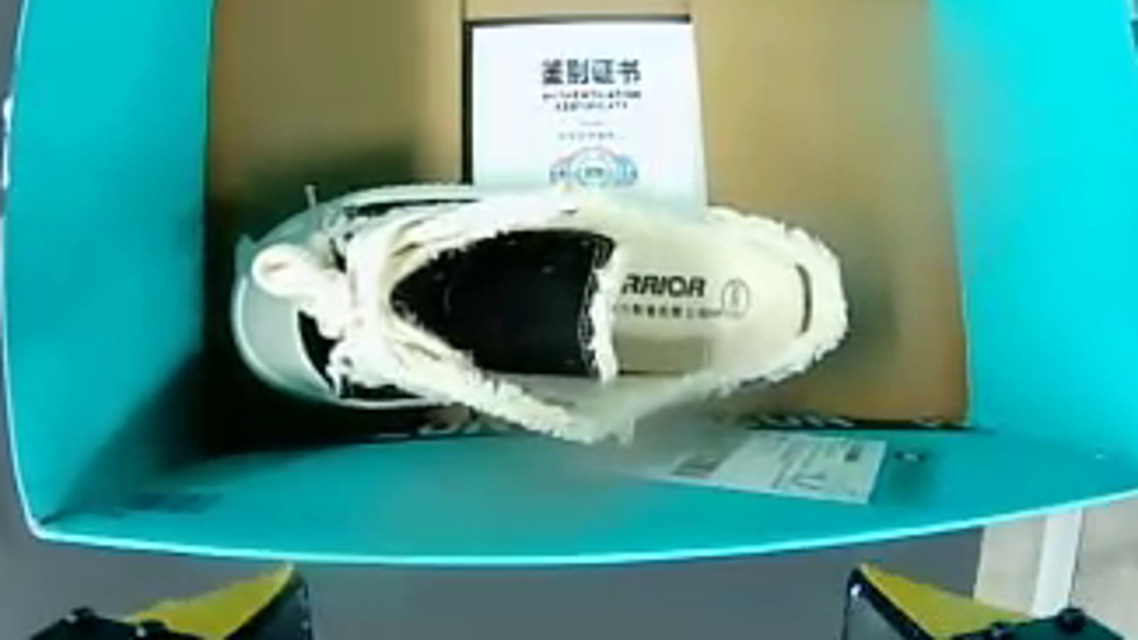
If each object's y is its pixel distance from the top edge of the image, which is farther from zero, the white card at (572, 103) or the shoe? -> the shoe
Calling sorted(objects, key=lambda o: o.y) on pixel coordinates with y pointing down, which is last, the shoe or the white card at (572, 103)? -> the shoe
